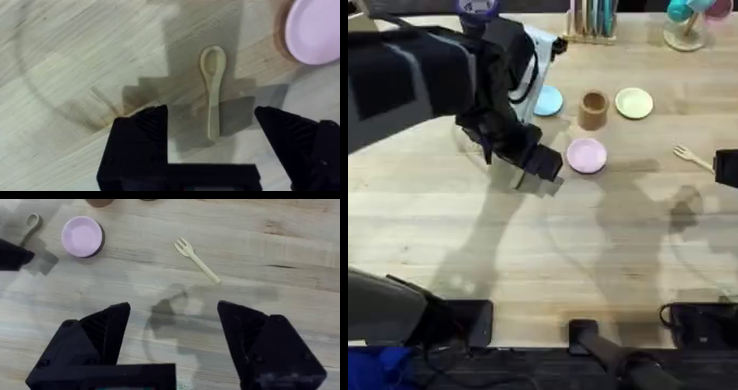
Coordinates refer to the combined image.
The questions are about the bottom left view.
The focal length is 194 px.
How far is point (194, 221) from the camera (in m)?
0.371
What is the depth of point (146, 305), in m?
0.374
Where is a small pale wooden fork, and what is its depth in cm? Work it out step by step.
Position in the image: (196, 259)
Endpoints: (177, 240), (219, 283)
Span in pixels = sqrt((219 - 177)^2 + (283 - 240)^2) = 60 px
Actual span: about 11.4 cm
Distance from the camera = focal length * actual span / span in pixels = 194 * 11.4 / 60 = 36.9 cm
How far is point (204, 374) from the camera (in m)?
0.367
